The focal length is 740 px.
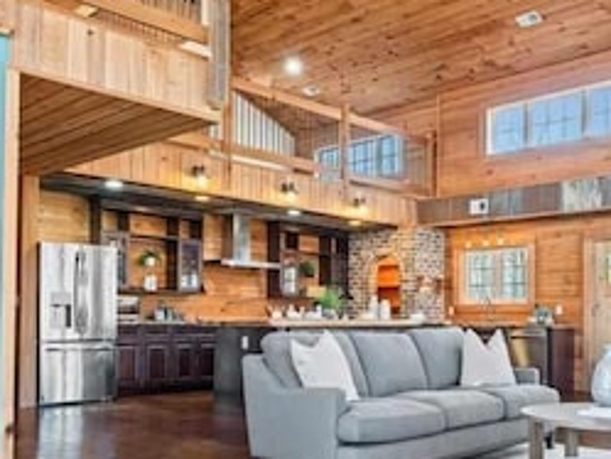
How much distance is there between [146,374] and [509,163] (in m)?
5.66

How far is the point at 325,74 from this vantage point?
10.9 meters

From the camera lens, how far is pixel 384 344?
5.04m

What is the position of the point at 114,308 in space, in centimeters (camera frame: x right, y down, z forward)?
(-211, 88, 831)

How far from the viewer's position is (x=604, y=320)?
362 inches

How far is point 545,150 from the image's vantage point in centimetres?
1002

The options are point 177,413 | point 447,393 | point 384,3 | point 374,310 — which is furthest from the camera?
point 374,310

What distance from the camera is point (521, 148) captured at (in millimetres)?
10321

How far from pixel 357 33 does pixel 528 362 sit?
4663 millimetres

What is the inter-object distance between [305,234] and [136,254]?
2.88 metres

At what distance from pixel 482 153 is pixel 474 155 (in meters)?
0.13

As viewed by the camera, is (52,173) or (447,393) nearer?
(447,393)

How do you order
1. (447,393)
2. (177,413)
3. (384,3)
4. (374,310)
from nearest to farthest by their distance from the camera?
(447,393) → (177,413) → (384,3) → (374,310)

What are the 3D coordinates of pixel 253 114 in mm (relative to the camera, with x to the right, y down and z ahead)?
(-842, -1904, 12603)

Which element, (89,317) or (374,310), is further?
(374,310)

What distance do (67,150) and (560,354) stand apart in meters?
6.32

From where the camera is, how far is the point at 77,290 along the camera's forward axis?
7.98 m

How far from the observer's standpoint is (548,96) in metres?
10.1

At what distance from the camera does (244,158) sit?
8.88 meters

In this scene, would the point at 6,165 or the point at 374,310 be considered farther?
the point at 374,310

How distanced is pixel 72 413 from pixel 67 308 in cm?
124

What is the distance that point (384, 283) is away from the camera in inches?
443

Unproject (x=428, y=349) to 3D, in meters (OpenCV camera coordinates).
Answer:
(0.89, 0.88, 5.31)
